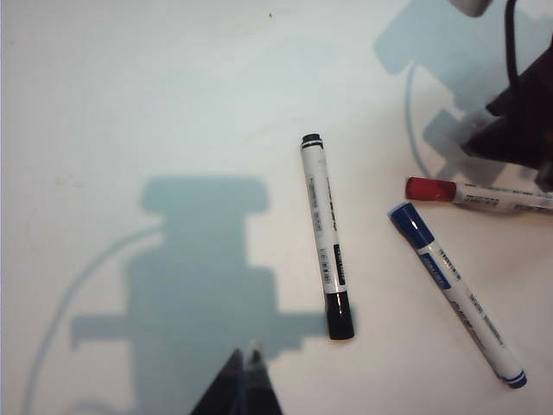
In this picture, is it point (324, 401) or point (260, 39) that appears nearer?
point (324, 401)

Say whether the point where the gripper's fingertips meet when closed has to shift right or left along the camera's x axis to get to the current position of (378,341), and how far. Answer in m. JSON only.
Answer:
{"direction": "right", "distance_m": 0.076}

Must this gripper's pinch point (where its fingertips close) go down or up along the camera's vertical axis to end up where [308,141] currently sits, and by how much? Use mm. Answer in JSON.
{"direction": "up", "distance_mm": 86}

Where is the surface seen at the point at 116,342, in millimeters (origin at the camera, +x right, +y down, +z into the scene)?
(-115, 92, 271)

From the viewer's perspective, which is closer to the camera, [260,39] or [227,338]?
[227,338]

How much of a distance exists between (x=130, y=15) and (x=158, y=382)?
0.269 m

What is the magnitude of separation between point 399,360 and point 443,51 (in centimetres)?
23.5

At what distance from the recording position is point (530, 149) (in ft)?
0.764

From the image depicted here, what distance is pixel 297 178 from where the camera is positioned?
0.290m

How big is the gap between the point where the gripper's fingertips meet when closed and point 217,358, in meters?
0.192

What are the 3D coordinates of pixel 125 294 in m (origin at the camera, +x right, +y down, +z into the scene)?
(-0.110, 0.060, 0.275)

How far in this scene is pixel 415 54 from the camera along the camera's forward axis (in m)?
0.305

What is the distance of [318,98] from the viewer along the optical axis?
0.298 metres

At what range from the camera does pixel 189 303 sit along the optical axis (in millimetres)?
276

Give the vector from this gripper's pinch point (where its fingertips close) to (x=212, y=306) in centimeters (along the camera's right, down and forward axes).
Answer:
(-4.1, 3.1, 18.1)

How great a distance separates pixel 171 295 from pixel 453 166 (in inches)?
8.92

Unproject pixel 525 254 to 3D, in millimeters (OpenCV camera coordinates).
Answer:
(177, 34, 289)

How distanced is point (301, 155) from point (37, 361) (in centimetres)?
23.2

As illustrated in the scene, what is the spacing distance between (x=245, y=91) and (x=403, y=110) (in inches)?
4.76

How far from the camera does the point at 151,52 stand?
297 mm

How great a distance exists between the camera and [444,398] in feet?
0.900

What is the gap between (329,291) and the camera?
271mm

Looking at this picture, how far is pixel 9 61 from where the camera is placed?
0.958ft

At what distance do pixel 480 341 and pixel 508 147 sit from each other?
13.5 cm

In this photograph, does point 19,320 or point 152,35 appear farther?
point 152,35
